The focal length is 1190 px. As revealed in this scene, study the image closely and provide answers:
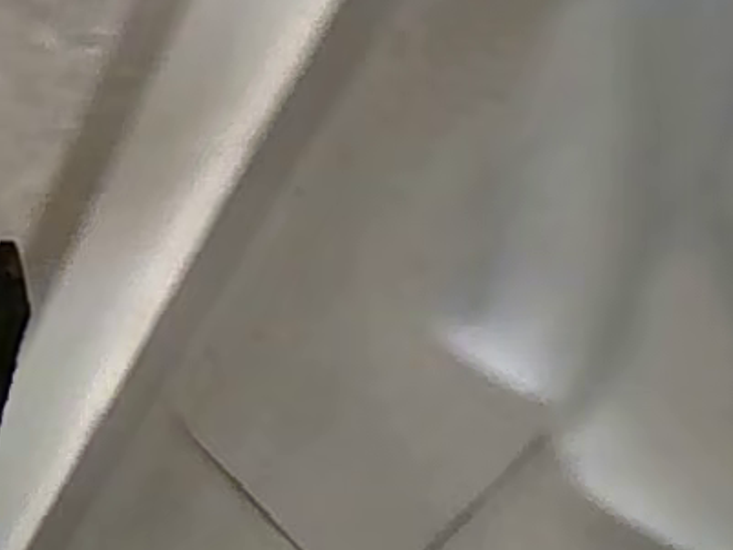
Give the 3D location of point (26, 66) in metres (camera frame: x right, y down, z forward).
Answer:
(-0.144, -0.087, 0.506)

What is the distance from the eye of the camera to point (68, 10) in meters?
0.49

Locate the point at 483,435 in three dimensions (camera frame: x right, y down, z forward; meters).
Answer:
(0.072, 0.104, 0.770)

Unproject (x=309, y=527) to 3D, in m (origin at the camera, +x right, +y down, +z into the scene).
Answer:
(-0.045, 0.185, 0.873)

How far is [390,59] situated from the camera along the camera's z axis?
2.267 feet

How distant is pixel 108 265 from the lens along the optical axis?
2.053 ft

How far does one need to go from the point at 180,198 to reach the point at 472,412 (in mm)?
245

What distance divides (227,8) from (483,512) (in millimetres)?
411

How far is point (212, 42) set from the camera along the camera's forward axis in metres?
0.52

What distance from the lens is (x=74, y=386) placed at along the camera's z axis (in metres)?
0.76

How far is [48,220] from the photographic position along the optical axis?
0.54 metres

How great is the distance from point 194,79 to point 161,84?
0.123 ft

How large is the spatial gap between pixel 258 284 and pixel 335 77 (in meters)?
0.17

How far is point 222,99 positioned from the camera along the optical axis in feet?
1.93

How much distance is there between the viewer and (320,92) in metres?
0.70

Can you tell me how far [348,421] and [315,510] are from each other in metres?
0.09

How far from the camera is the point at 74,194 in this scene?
0.53 metres
